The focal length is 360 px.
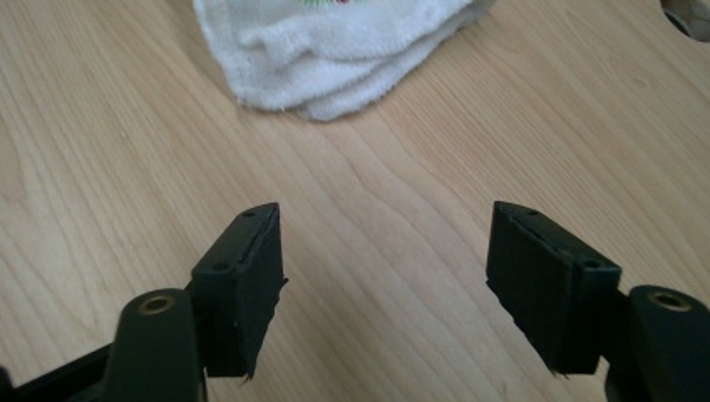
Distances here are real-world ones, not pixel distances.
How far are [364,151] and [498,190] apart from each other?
6.6 centimetres

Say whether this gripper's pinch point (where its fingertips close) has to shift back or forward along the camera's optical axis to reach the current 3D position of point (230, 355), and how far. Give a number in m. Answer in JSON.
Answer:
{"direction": "back", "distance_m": 0.046}

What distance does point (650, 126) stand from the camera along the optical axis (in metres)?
0.209

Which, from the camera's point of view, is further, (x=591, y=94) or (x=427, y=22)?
(x=591, y=94)

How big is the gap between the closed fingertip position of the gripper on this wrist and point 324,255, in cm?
3.7

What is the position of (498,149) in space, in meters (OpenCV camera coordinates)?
(0.071, -0.026, 0.178)

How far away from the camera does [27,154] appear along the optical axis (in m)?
0.129

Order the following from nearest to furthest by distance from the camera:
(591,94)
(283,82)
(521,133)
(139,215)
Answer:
(139,215) → (283,82) → (521,133) → (591,94)

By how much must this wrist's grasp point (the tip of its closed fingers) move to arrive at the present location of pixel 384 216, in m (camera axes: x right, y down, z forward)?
(0.004, -0.002, 0.040)

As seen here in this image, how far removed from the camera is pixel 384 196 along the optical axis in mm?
155

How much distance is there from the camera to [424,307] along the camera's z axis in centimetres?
14.3

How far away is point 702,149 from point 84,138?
0.316m

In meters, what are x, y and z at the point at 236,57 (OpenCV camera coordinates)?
(-0.048, -0.059, 0.149)

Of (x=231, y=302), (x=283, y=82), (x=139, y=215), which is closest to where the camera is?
(x=231, y=302)

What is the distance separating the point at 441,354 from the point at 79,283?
0.424 ft

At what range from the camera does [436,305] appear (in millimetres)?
144

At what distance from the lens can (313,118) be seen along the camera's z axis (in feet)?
0.522

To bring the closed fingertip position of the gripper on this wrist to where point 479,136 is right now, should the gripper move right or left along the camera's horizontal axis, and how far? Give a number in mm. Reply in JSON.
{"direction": "right", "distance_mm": 53}

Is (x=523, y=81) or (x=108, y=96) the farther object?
(x=523, y=81)

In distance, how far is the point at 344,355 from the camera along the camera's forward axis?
0.130m

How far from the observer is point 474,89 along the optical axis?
0.188 meters

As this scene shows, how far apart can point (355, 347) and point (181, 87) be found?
126 millimetres

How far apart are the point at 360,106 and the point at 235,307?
122 millimetres

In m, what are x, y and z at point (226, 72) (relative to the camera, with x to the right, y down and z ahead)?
(-0.052, -0.053, 0.150)

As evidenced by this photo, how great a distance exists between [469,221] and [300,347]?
8.8cm

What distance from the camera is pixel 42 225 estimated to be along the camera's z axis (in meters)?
0.122

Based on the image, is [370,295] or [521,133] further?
[521,133]
